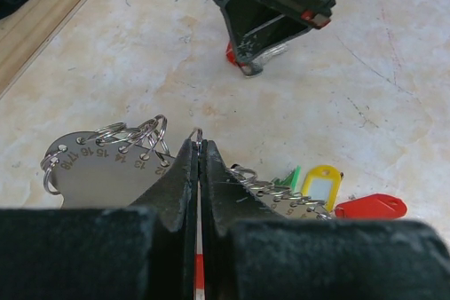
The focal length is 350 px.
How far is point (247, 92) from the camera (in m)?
0.290
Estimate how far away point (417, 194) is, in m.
0.221
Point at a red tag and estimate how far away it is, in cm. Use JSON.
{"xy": [378, 206], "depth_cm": 21.6}
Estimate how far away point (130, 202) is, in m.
0.166
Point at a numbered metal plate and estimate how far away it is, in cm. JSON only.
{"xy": [94, 176], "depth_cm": 16.3}
